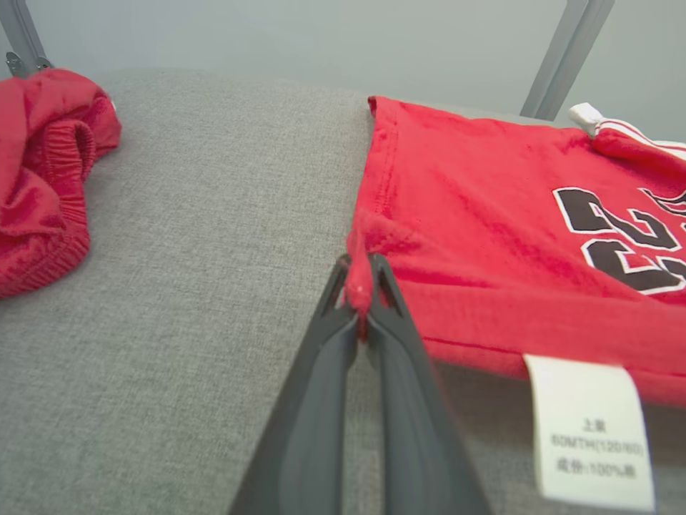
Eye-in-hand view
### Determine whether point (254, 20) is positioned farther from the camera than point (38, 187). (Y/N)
Y

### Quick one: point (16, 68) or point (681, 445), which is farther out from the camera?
Point (16, 68).

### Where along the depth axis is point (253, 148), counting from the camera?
That's 25 cm.

